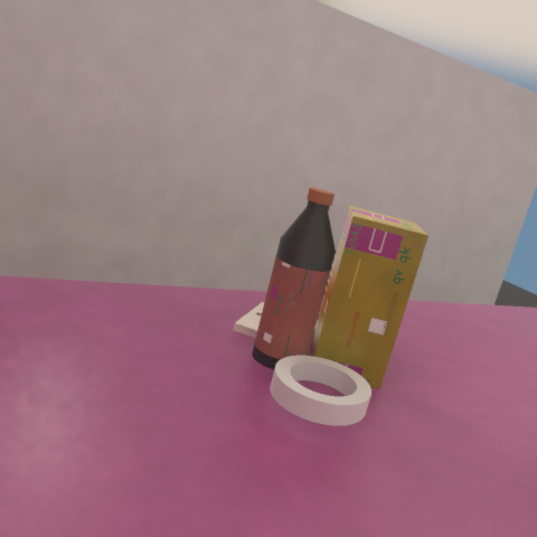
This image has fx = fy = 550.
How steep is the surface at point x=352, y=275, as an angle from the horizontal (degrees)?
approx. 90°

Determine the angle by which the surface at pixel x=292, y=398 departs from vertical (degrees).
approx. 0°

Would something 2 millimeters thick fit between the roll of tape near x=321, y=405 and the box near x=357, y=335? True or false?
true

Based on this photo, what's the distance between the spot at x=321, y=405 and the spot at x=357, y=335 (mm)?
approx. 125 millimeters

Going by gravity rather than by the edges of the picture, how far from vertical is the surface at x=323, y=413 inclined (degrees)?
approx. 0°

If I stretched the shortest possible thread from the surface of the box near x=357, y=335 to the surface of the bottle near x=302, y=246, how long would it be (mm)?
approx. 7 millimeters

